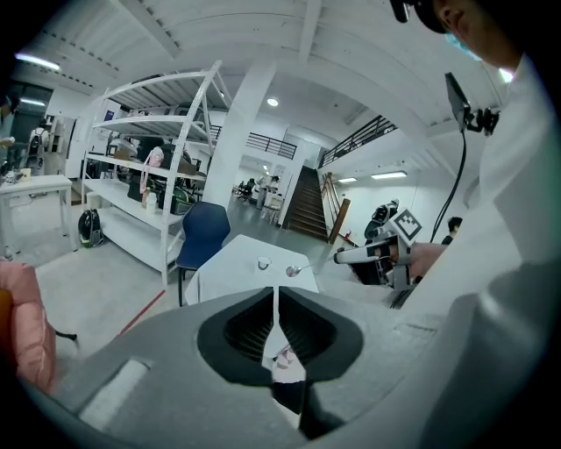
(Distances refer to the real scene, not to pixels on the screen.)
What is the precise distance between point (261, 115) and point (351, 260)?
7.667 meters

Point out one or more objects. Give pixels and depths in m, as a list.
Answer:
- cup (263, 261): 0.674 m

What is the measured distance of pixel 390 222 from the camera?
0.216 m

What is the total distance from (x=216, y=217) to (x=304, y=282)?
3.208 feet

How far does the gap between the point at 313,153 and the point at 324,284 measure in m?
6.036

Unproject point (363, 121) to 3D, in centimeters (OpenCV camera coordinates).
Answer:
(347.7, -427.6, 411.4)

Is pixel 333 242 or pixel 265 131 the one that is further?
pixel 265 131

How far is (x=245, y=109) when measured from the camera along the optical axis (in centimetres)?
111.6

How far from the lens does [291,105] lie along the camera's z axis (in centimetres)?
478.0

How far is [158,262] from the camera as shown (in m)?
1.004

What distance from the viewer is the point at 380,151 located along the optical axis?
233.8 cm

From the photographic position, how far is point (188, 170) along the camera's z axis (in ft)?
3.281

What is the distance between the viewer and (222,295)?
552mm

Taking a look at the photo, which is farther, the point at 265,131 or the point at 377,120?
the point at 265,131

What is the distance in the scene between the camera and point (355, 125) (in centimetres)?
449.8

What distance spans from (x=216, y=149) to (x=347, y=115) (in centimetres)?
644.6

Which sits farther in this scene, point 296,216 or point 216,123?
point 216,123

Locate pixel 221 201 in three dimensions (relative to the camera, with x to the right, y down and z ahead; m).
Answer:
(-0.633, -0.256, 1.372)
